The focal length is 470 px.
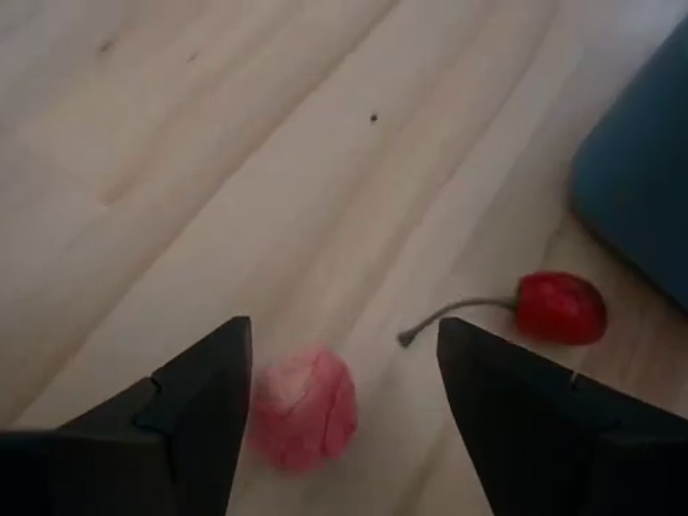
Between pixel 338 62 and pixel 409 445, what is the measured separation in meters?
0.13

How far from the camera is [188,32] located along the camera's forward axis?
0.16 m

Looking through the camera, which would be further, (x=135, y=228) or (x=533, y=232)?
(x=533, y=232)

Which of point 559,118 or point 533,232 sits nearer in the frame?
point 533,232

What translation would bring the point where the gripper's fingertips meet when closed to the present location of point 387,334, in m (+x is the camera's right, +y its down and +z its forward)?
(0.012, 0.002, 0.023)

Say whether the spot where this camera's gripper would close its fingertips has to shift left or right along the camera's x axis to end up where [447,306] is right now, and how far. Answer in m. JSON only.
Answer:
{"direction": "right", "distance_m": 0.030}

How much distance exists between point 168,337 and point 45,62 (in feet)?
0.34

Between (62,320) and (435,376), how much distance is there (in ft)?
0.34

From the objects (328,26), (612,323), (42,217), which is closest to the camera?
(42,217)

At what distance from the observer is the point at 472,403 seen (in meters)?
0.09

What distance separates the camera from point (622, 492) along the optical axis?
0.06m

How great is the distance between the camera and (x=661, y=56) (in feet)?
0.40

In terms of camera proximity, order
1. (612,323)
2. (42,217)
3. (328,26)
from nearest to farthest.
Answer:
(42,217), (612,323), (328,26)

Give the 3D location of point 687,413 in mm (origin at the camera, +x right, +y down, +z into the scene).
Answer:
(98, 45, 140)

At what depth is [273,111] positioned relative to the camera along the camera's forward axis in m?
0.15

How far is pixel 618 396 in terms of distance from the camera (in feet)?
0.23

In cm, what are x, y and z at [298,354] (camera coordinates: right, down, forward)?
(-1.2, 2.6, 12.5)

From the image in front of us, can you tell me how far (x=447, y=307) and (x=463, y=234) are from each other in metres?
0.03

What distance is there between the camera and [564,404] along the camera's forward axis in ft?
0.22

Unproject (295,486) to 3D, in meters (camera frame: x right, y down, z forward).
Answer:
(-0.012, 0.057, 0.114)

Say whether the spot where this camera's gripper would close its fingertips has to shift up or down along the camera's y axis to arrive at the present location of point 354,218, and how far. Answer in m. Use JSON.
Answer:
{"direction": "up", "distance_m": 0.032}

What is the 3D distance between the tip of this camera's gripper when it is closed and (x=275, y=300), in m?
0.03

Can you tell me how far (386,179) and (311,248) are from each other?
0.04 metres

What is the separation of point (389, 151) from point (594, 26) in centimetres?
11.1

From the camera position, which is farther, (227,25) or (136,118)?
(227,25)

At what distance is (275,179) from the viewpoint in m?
0.14

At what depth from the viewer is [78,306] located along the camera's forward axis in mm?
119
